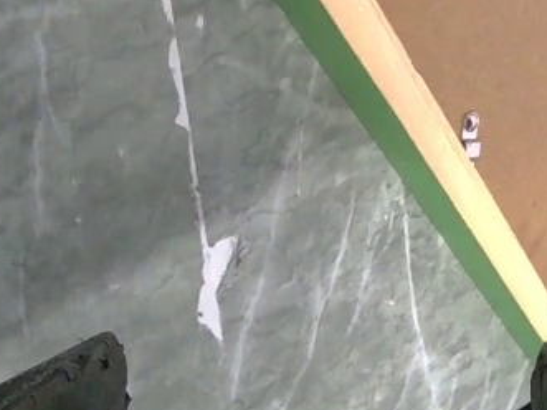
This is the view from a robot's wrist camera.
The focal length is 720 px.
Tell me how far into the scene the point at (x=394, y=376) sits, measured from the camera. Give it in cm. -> 26.6
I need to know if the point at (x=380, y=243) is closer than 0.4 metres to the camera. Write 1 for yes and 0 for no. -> 1
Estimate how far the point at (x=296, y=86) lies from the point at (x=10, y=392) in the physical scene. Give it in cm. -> 12.9
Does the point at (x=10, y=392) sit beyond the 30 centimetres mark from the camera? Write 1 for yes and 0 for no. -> 0
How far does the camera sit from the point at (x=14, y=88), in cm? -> 16.8
